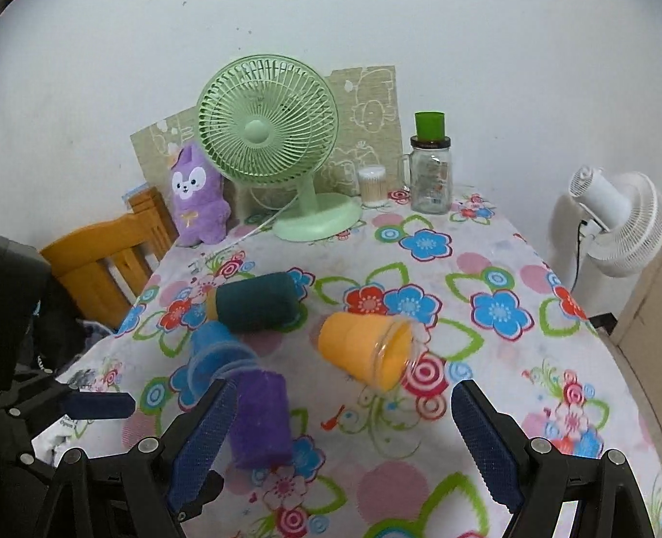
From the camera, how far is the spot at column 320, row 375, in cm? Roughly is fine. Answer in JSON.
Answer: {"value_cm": 30}
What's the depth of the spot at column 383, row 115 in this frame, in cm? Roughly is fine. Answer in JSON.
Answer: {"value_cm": 57}
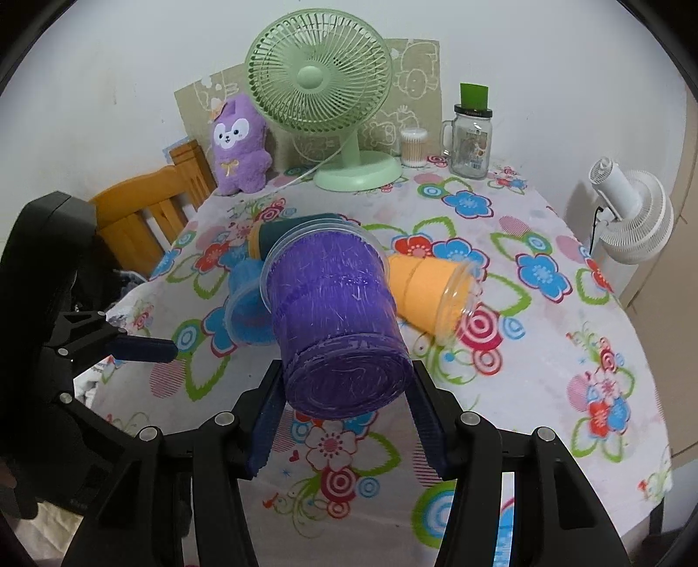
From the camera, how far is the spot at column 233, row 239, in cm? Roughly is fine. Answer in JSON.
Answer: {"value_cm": 40}
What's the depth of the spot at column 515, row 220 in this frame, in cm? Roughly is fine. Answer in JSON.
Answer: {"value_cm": 35}
